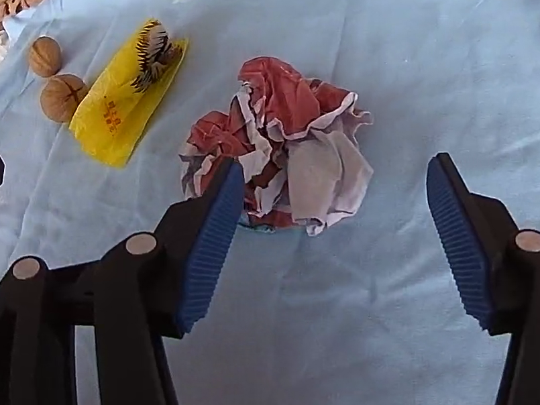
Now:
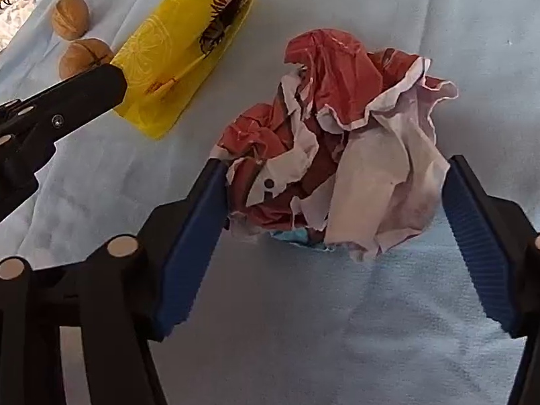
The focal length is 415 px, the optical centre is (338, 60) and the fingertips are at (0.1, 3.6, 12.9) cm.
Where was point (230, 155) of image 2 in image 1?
[199, 152]
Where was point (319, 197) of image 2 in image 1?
[272, 188]
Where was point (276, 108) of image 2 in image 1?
[232, 117]
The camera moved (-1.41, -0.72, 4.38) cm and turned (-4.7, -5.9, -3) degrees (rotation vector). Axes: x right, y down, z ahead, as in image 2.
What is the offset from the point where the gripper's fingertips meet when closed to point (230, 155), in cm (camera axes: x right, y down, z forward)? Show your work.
Same point in image 1: (199, 152)
Lens distortion: small
With the camera's turn undone = (199, 152) rotated by (4.7, 5.9, 3) degrees = (243, 109)
Shift in y = 109 - 155 = -46 px
Pixels from centre = 109 - 60 = 49 px
Depth = (focal length * move down - pixels from centre * move ahead) / shift = (415 * (-0.72) - 49 * 4.38) / (-46) = (-298.8 - 214.62) / (-46) = -513.42 / (-46) = 11.2 cm
Right of the camera ≈ -3.0 cm
Down from the camera ≈ 2.7 cm
From the fingertips = (right, down, depth) - fingertips = (-3.0, 2.7, 11.2) - (0.1, 3.6, 12.9) = (-3.1, -0.9, -1.7) cm
Between the fingers? maybe
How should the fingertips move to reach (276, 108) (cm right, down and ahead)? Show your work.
Same point in image 1: (232, 117)
Lens distortion: small
With the camera's turn undone = (232, 117) rotated by (4.7, 5.9, 3) degrees = (275, 77)
Shift in y = 77 - 108 = -31 px
Pixels from centre = 77 - 60 = 17 px
Depth = (focal length * move down - pixels from centre * move ahead) / shift = (415 * (-0.72) - 17 * 4.38) / (-31) = (-298.8 - 74.46) / (-31) = -373.26 / (-31) = 12.0 cm
Right of the camera = (x - centre x) * depth / focal length = (276 - 338) * 12.0 / 415 = -1.8 cm
Down from the camera = (y - centre y) * depth / focal length = (108 - 60) * 12.0 / 415 = 1.4 cm
From the fingertips = (right, down, depth) - fingertips = (-1.8, 1.4, 12.0) - (0.1, 3.6, 12.9) = (-1.9, -2.2, -0.9) cm
Between the fingers? no
